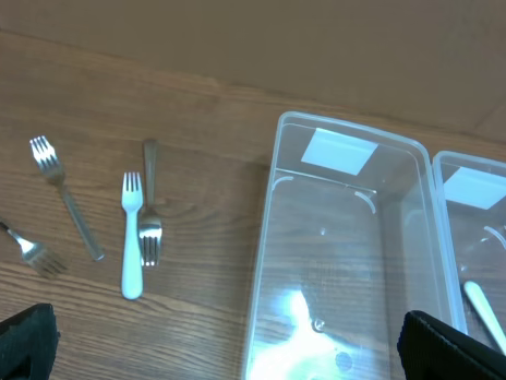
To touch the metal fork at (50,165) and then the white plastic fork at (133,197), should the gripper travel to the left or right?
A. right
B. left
A.
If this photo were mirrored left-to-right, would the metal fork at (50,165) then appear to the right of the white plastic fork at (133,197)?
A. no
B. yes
B.
